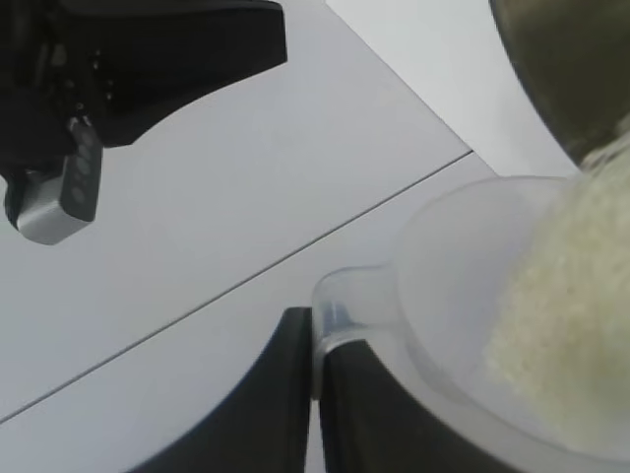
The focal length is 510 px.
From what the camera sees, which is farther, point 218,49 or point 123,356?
point 123,356

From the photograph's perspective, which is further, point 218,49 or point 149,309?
point 149,309

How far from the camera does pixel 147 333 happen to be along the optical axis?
41.0 centimetres

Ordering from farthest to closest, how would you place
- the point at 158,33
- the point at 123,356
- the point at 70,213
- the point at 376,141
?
the point at 376,141
the point at 123,356
the point at 70,213
the point at 158,33

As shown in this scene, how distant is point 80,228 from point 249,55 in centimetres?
11.8

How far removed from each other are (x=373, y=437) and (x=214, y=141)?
48.1 centimetres

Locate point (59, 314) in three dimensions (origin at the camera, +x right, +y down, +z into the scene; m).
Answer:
(-0.219, 0.077, 0.429)

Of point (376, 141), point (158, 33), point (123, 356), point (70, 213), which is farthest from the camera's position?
point (376, 141)

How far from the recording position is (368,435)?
0.227 ft

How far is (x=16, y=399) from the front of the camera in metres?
0.393

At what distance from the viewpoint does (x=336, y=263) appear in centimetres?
43.2

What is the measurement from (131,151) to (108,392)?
0.249 m

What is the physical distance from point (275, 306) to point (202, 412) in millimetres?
96

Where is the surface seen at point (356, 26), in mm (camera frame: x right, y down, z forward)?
(38, -214, 555)

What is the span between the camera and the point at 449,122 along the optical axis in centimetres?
49.5

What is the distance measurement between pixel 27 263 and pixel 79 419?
6.36 inches

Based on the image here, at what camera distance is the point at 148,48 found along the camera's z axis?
167 mm

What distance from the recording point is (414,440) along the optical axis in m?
0.068

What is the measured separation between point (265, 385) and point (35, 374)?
394 millimetres

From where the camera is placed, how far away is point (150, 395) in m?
0.378

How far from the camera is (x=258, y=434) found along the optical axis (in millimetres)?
70

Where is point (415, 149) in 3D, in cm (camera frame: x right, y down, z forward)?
(9.2, -7.2, 49.4)

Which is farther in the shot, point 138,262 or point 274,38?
point 138,262
